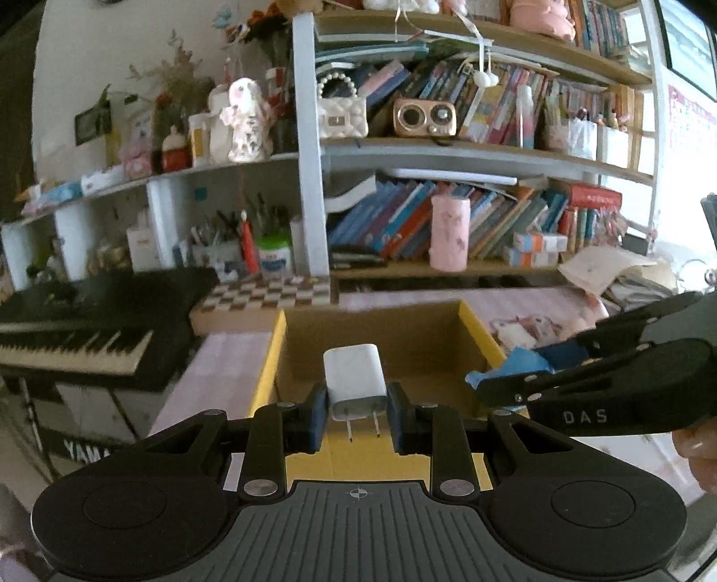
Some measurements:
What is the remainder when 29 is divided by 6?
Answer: The remainder is 5 when 29 is divided by 6.
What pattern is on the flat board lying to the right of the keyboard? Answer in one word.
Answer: Checkered
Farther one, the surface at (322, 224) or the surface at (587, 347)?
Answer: surface at (322, 224)
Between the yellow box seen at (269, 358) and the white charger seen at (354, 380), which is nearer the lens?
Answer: white charger
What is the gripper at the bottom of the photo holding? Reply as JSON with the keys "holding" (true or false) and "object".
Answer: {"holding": true, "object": "white charger"}
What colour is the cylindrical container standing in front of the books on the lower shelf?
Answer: Pale pink
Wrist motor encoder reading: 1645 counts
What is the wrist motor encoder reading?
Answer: 1645 counts
